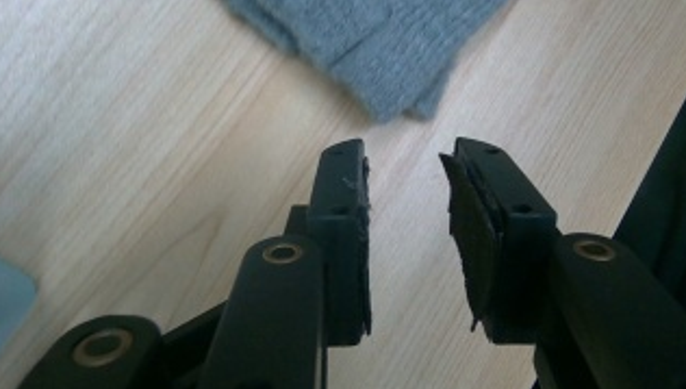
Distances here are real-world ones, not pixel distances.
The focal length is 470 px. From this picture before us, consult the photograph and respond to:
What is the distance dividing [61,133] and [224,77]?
0.05 meters

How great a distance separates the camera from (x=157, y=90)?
0.14 metres

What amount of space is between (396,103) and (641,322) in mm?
106

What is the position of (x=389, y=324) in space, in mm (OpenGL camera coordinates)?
(16, -43, -155)

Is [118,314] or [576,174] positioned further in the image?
[576,174]

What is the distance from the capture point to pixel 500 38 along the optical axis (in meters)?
0.16

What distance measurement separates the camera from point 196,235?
0.14m

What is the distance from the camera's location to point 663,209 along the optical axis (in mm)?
194

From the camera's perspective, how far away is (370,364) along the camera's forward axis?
0.15 m

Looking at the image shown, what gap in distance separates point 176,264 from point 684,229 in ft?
0.68

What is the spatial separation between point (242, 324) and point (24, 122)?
106mm

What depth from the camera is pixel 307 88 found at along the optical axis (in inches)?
5.84

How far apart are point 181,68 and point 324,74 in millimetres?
42

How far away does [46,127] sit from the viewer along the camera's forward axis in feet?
0.43

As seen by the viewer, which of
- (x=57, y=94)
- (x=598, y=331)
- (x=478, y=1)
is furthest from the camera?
(x=478, y=1)

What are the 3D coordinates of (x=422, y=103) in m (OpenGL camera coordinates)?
(0.027, 0.030, -0.155)

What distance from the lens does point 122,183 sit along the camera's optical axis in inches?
5.37

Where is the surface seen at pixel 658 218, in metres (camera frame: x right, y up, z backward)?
(0.138, -0.010, -0.195)

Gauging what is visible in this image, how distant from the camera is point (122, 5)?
0.448 ft

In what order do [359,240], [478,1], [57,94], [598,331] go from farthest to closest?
[478,1], [57,94], [359,240], [598,331]

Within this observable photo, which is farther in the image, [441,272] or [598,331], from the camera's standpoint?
[441,272]

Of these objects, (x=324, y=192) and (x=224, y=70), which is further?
(x=224, y=70)

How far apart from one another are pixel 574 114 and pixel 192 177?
0.14 meters
